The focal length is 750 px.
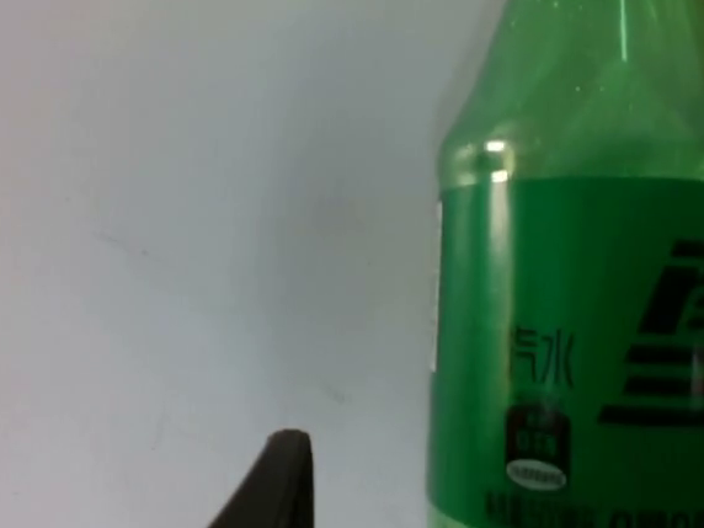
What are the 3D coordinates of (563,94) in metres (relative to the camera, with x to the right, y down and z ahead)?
(0.045, -0.036, 0.163)

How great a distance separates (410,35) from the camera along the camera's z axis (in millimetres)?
181

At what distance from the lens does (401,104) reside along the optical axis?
0.181m

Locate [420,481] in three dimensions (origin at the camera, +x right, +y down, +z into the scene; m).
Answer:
(0.016, 0.051, 0.175)

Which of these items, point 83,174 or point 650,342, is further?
point 83,174

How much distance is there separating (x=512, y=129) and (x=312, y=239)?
2.11 inches

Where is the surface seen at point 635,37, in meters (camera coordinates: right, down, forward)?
(0.060, -0.048, 0.161)

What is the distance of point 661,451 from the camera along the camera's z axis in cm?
11.2

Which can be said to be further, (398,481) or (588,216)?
(398,481)

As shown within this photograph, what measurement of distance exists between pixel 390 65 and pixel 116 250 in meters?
0.084

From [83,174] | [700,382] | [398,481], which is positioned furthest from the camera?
[83,174]

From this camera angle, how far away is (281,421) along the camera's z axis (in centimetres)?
18.2

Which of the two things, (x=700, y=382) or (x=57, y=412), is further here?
(x=57, y=412)

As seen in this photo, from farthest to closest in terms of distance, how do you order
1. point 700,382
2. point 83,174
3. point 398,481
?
point 83,174, point 398,481, point 700,382

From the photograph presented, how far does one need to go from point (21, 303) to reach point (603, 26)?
15.7cm

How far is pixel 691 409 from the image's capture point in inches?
4.40

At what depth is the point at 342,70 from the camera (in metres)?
0.184

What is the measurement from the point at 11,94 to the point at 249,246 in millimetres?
79

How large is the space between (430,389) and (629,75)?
0.264 feet

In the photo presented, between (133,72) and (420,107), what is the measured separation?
0.247ft

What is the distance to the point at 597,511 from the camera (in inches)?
4.50

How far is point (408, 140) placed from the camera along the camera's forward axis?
180 millimetres

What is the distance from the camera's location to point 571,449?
11.6 cm
